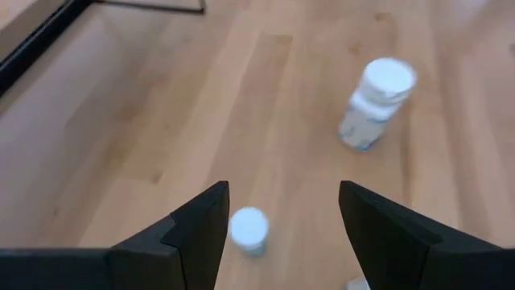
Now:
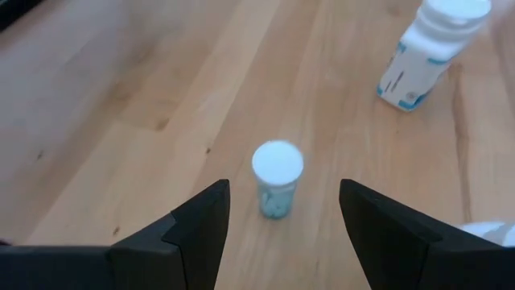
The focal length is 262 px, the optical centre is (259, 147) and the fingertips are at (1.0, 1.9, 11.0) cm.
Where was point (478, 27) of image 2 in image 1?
[405, 96]
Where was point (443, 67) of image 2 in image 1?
[385, 124]
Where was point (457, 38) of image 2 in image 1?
[391, 104]
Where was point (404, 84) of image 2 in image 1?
[357, 134]
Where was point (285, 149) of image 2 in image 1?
[254, 216]
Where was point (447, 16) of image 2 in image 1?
[380, 90]
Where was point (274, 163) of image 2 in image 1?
[247, 227]
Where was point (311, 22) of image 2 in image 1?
[283, 64]
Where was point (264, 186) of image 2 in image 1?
[240, 246]
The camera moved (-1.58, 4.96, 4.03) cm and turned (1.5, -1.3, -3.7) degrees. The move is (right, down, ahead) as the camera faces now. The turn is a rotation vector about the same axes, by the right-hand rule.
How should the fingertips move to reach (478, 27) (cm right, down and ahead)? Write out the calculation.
In image 1: (405, 96)
Lens distortion: small
Without the rotation = (405, 96) rotated by (-1.5, 1.3, 3.7) degrees = (415, 112)
Parallax in y = 112 − 27 = 85 px
Pixels from centre = 112 − 147 = -35 px
Depth = (focal length × move down − pixels from centre × move ahead) / parallax = (262 × 4.96 − (-35) × 4.03) / 85 = (1299.52 − (-141.05)) / 85 = 1440.57 / 85 = 16.9 cm
Right of the camera ≈ 14.3 cm
Down from the camera ≈ -7.8 cm
Offset = (right, down, depth) − fingertips = (14.3, -7.8, 16.9) − (1.0, 1.9, 11.0) = (13.3, -9.7, 5.9) cm
Between the fingers? no
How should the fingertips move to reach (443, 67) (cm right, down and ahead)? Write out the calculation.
In image 1: (385, 124)
Lens distortion: small
Without the rotation = (385, 124) rotated by (-1.5, 1.3, 3.7) degrees = (393, 139)
Parallax in y = 139 − 67 = 72 px
Pixels from centre = 139 − 147 = -8 px
Depth = (focal length × move down − pixels from centre × move ahead) / parallax = (262 × 4.96 − (-8) × 4.03) / 72 = (1299.52 − (-32.24)) / 72 = 1331.76 / 72 = 18.5 cm
Right of the camera ≈ 13.2 cm
Down from the camera ≈ -5.8 cm
Offset = (right, down, depth) − fingertips = (13.2, -5.8, 18.5) − (1.0, 1.9, 11.0) = (12.2, -7.7, 7.5) cm
Between the fingers? no
